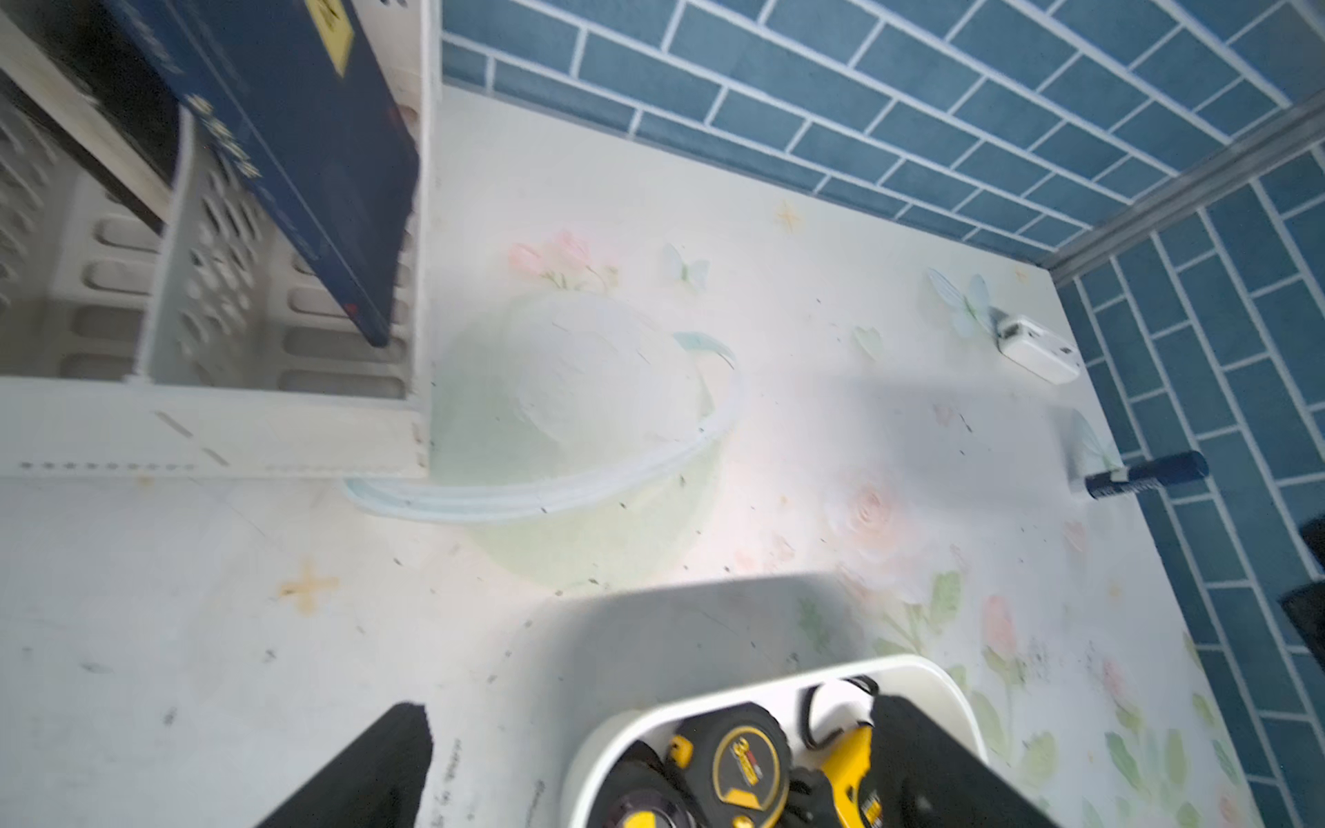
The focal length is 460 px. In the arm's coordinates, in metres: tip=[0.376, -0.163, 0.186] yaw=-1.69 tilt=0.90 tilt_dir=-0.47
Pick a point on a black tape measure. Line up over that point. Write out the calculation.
Black tape measure: pixel (729, 757)
Spot straight below the gripper: (514, 661)
Error right in the image ~ 0.106 m
Error up in the image ~ -0.044 m
Image right, in the arm's axes = (cos(yaw), sin(yaw)) = (cos(-1.69), sin(-1.69)) = (-0.119, -0.993)
Image up, in the arm's axes = (-sin(yaw), cos(yaw)) = (0.993, -0.119)
Move = error right * image right + error up * image up = 0.106 * (-0.119, -0.993) + (-0.044) * (0.993, -0.119) = (-0.056, -0.100) m
New position = tip + move = (0.376, -0.163) + (-0.056, -0.100) = (0.320, -0.263) m
Distance to move = sqrt((-0.056)**2 + (-0.100)**2) = 0.115 m
Lined up already (within 0.02 m)? 0.115 >= 0.02, so no
